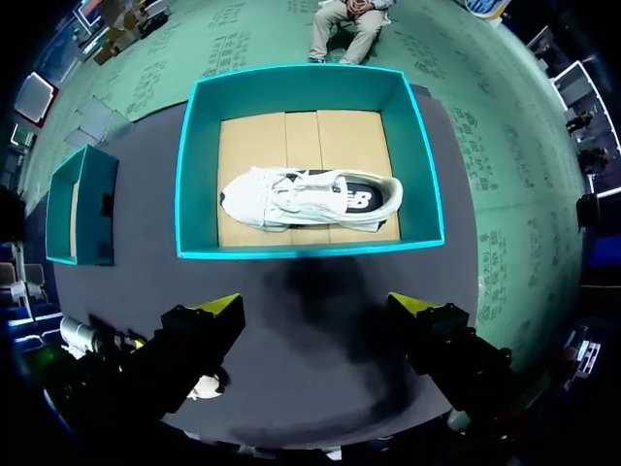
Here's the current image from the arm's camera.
The spot at (207, 232) is at a depth of 12.5 inches.
The segment joining the spot at (173, 94) and the spot at (320, 73) has a length of 69.0 inches.
The depth of the spot at (173, 94) is 46.9 inches.
Of the spot at (320, 73) and the spot at (430, 276), the one farther from the camera is the spot at (430, 276).
The distance between the camera and the spot at (321, 71) comes out to 10.9 inches.
The range from the camera to the spot at (226, 152) is 14.8 inches.
